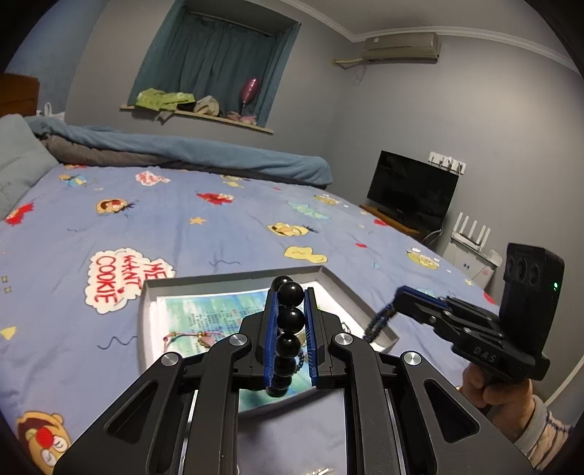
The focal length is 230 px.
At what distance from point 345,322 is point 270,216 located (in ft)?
1.42

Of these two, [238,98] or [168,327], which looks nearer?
[168,327]

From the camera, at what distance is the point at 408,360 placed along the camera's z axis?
6.3cm

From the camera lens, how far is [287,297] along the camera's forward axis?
11.7 cm

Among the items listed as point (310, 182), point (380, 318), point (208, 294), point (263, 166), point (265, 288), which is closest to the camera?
point (380, 318)

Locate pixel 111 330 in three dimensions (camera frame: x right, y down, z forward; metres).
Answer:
(-0.210, 0.102, 0.182)

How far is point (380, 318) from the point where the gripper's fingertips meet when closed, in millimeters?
106

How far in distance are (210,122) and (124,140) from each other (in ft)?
4.33

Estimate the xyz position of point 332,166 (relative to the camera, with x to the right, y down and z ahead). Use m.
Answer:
(0.453, -0.846, 2.410)

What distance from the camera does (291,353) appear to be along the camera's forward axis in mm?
105

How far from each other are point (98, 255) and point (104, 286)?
87mm

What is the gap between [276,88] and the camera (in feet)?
6.52

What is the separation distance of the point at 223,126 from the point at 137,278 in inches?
83.06

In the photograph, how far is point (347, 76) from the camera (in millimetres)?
2180

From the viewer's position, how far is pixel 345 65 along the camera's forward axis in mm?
2114

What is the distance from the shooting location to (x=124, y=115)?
1.37 meters

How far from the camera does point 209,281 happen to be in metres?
0.29

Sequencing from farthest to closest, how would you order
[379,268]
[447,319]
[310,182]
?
[310,182], [379,268], [447,319]

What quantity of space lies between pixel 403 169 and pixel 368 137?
2.266 feet

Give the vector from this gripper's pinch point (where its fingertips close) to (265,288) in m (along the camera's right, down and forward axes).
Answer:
(-0.041, 0.039, 0.219)

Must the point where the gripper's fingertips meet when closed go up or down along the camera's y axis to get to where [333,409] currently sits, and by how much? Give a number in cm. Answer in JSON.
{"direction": "down", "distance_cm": 14.0}

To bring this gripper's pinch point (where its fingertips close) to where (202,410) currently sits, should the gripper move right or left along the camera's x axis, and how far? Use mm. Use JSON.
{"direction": "left", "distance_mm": 24}

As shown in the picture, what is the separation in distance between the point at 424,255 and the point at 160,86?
109.88 inches

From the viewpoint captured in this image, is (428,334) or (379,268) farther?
(379,268)

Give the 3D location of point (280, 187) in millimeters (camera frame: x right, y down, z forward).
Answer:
(-60, -275, 1110)

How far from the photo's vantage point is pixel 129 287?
0.828 ft

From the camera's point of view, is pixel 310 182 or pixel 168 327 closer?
pixel 168 327
